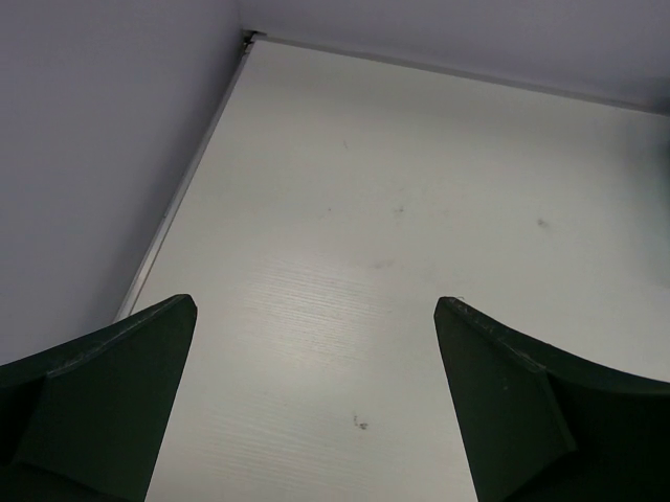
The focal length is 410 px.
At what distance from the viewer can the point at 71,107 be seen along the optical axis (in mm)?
391

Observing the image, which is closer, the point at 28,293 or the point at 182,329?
the point at 182,329

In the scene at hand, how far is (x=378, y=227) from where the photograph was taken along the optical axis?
52.7 cm

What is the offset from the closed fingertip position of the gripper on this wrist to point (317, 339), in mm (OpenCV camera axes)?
(-9, 75, 311)

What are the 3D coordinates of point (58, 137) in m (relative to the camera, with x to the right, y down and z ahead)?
(-0.258, -0.114, 0.384)

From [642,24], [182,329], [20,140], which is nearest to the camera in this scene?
[182,329]

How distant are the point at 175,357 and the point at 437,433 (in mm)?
361

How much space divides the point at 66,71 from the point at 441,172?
17.65 inches

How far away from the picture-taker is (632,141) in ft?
2.00

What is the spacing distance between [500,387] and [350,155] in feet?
1.69

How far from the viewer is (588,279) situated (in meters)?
0.50

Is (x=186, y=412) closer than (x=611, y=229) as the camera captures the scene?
Yes

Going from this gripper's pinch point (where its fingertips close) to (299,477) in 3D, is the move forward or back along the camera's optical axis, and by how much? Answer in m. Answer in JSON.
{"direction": "forward", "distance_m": 0.249}

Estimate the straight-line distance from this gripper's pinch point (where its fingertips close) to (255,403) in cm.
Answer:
31.9

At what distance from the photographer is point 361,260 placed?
50.6cm

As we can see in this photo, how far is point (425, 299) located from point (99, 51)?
0.44 m

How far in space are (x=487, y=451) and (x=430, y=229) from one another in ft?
1.45

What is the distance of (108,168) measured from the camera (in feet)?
1.53

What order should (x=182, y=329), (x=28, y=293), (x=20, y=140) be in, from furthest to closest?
(x=28, y=293)
(x=20, y=140)
(x=182, y=329)

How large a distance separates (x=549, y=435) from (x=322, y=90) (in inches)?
25.11

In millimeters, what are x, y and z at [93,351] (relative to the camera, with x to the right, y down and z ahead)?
(-52, 21, 90)

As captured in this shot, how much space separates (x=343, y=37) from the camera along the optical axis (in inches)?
27.00

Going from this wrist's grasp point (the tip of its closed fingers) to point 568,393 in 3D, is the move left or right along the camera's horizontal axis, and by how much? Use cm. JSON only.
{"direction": "right", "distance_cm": 4.6}

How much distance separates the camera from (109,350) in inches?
3.67

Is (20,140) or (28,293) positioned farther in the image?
(28,293)

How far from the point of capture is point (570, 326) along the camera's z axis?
1.555 feet

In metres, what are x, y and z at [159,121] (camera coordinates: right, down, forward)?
(-0.230, -0.183, 0.547)
